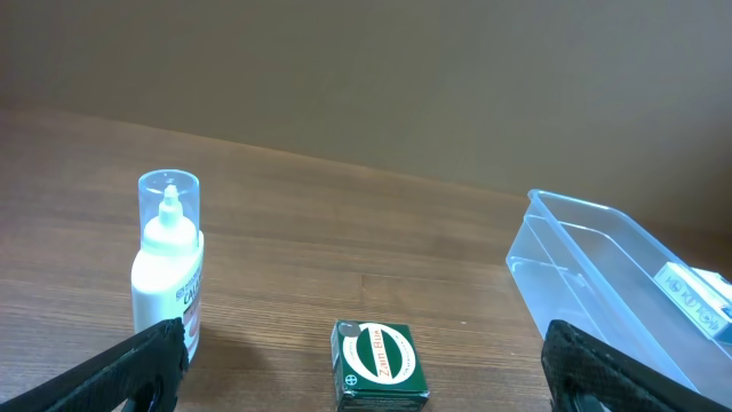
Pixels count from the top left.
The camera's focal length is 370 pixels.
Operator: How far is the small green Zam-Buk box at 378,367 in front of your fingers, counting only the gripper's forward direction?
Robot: ~112 mm.
